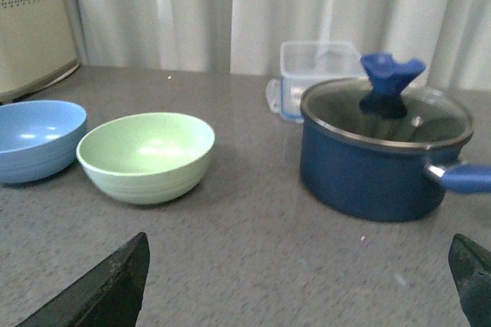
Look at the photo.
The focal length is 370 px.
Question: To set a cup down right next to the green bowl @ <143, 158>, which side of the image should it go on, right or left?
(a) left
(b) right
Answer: (a)

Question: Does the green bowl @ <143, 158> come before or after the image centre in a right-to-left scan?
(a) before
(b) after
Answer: (b)

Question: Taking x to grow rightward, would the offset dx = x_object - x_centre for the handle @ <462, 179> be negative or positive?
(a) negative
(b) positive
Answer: (b)

